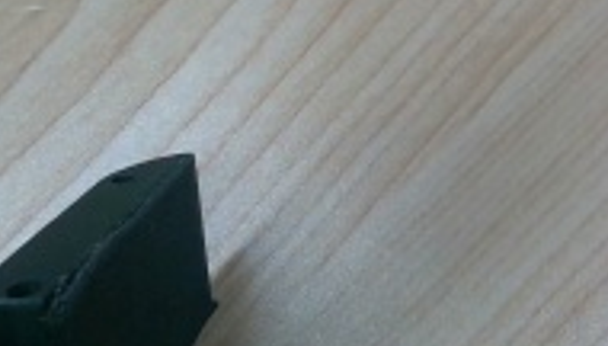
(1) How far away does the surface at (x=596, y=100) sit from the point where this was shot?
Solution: 11 centimeters.
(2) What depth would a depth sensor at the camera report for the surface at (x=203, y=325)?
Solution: 10 centimeters.
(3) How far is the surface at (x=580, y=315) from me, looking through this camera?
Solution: 10 centimeters.
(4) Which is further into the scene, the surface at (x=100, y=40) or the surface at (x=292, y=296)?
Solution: The surface at (x=100, y=40).
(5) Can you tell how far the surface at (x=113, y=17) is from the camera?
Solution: 13 centimeters.
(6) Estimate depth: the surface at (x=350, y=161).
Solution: 11 centimeters.
